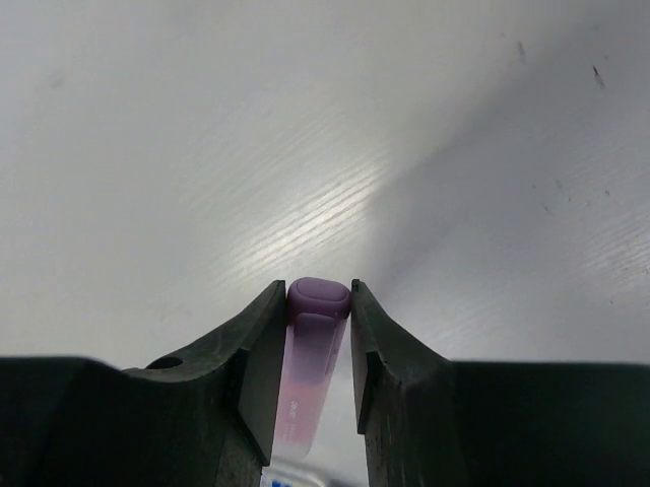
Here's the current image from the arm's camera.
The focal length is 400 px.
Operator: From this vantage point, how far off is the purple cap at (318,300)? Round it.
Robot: around 14 cm
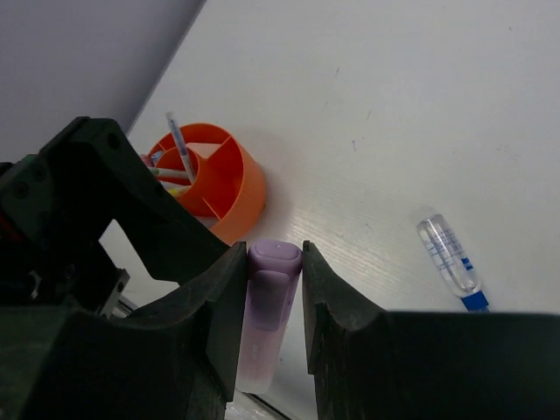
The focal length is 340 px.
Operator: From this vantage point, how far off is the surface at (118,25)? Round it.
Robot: around 55 cm
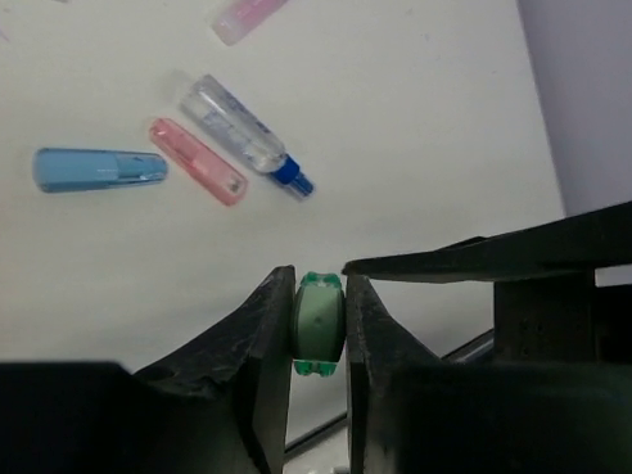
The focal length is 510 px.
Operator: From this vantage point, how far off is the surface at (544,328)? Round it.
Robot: around 20 cm
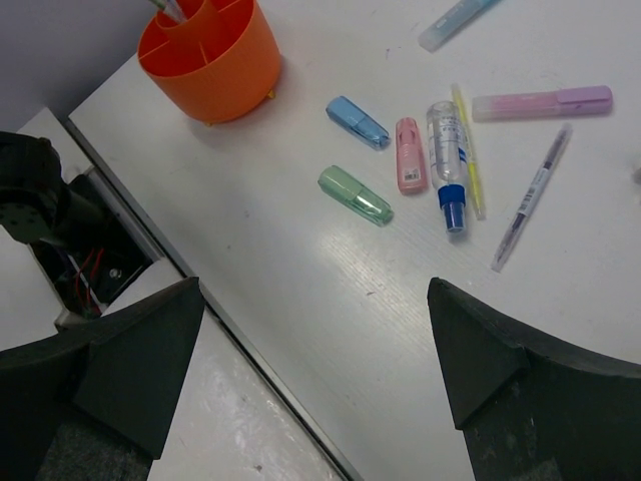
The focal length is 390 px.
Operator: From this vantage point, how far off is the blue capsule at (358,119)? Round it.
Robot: around 41 cm
